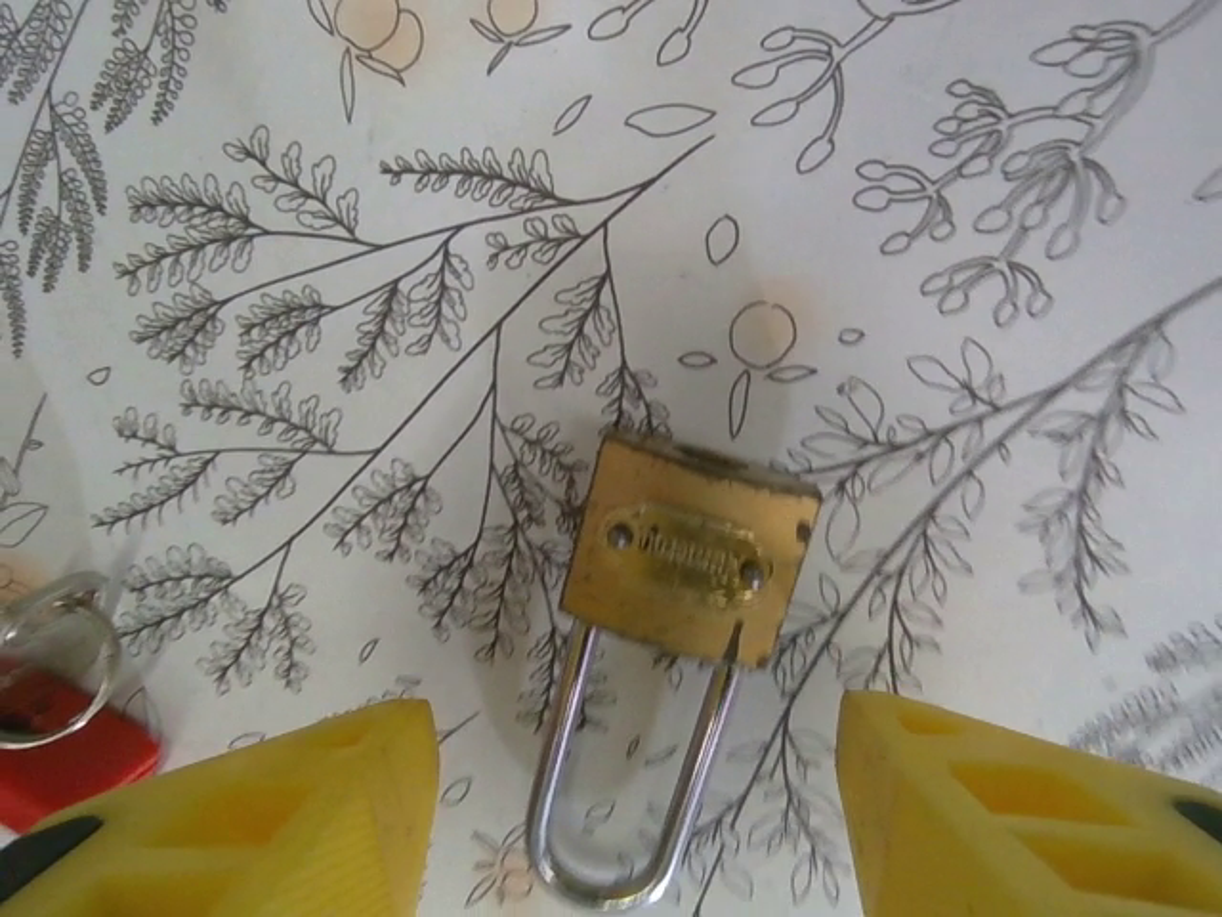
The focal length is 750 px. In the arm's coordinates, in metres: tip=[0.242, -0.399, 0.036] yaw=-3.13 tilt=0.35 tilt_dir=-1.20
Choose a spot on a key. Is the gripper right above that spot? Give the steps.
Key: pixel (67, 755)
Going straight down, the gripper lands at: (646, 670)
Error right in the picture ≈ -0.089 m
Error up in the picture ≈ -0.013 m
Picture right, in the arm's axes = (cos(yaw), sin(yaw)) = (cos(-3.13), sin(-3.13)) = (-1.000, -0.012)
Picture up, in the arm's axes = (-sin(yaw), cos(yaw)) = (0.012, -1.000)
Move = error right * picture right + error up * picture up = -0.089 * (-1.000, -0.012) + (-0.013) * (0.012, -1.000) = (0.089, 0.014) m
Target = tip + move = (0.242, -0.399) + (0.089, 0.014) = (0.331, -0.385) m
Length of the move = sqrt(0.089^2 + 0.014^2) = 0.090 m
Lined up (within 0.02 m)? 0.090 >= 0.02, so no
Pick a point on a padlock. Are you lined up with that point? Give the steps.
Padlock: pixel (692, 551)
Going straight down, the gripper lands at: (646, 670)
Error right in the picture ≈ 0.007 m
Error up in the picture ≈ 0.022 m
Picture right, in the arm's axes = (cos(yaw), sin(yaw)) = (cos(-3.13), sin(-3.13)) = (-1.000, -0.012)
Picture up, in the arm's axes = (-sin(yaw), cos(yaw)) = (0.012, -1.000)
Move = error right * picture right + error up * picture up = 0.007 * (-1.000, -0.012) + 0.022 * (0.012, -1.000) = (-0.007, -0.022) m
Target = tip + move = (0.242, -0.399) + (-0.007, -0.022) = (0.235, -0.421) m
Length of the move = sqrt((-0.007)^2 + (-0.022)^2) = 0.023 m
Lined up (within 0.02 m)? 0.023 >= 0.02, so no
